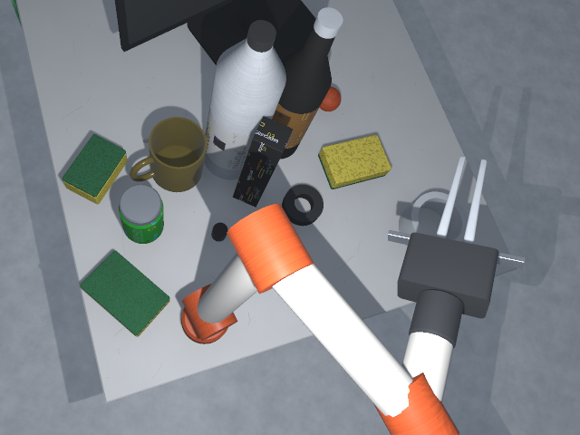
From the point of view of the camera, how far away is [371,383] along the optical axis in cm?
42.7

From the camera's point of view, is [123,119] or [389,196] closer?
[123,119]

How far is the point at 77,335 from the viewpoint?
4.448ft

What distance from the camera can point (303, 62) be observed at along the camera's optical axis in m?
0.644

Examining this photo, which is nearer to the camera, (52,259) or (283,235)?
(283,235)

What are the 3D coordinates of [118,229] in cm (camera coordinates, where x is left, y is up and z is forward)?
(26.0, -1.8, 75.2)

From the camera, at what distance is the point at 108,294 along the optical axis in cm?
69.4

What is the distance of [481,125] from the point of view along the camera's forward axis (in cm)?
190.0

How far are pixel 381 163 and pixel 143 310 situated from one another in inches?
17.74

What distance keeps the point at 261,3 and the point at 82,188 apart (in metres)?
0.435

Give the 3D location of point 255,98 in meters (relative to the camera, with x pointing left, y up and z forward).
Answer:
(0.042, 0.142, 0.600)

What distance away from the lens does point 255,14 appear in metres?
0.882

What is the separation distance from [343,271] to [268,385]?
0.746m

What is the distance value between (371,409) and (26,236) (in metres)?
1.109

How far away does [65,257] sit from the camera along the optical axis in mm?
1413

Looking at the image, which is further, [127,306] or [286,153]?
[286,153]

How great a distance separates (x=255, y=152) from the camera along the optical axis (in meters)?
0.652
